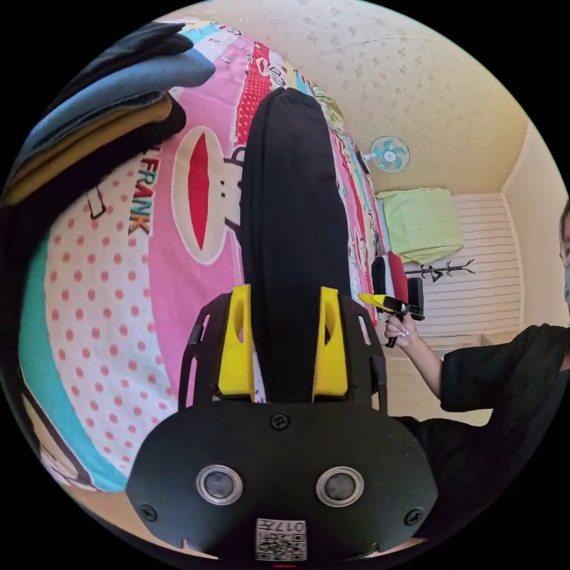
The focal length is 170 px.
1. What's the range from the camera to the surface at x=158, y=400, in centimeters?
10.1 cm
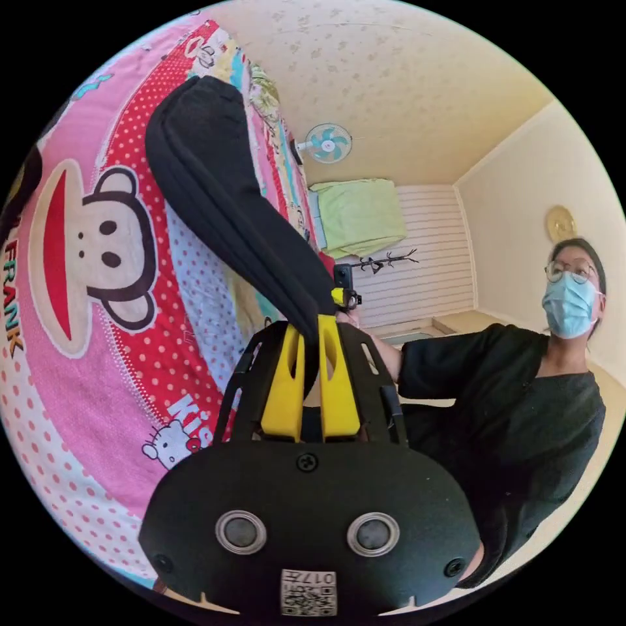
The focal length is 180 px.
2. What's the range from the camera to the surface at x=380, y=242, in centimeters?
204.3 cm
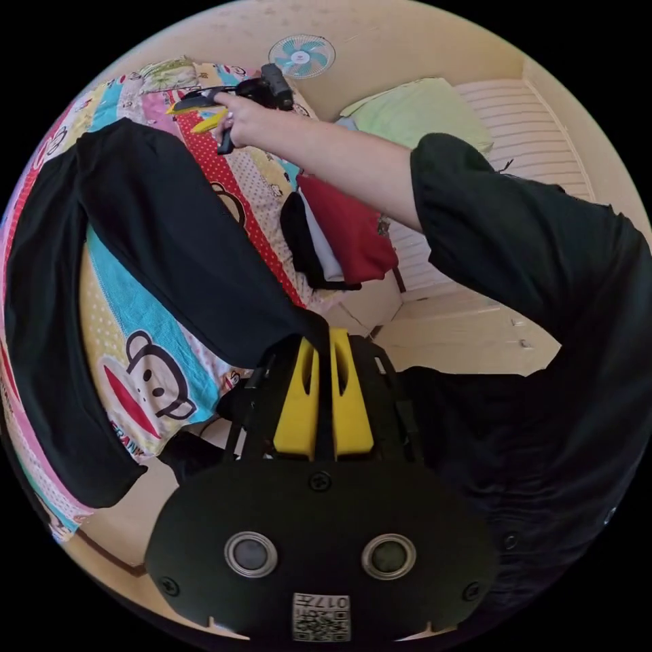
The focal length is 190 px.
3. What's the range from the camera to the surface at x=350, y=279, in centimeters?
50.8 cm
